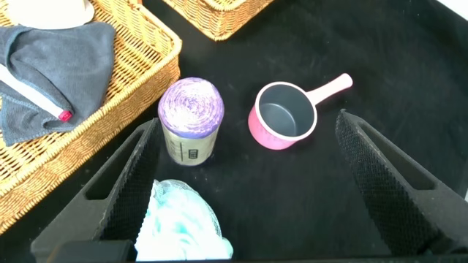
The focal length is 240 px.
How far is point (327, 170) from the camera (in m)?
0.35
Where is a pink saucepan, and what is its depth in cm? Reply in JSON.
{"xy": [283, 112], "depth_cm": 36.7}
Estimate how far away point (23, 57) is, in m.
0.29
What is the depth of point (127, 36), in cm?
35.9
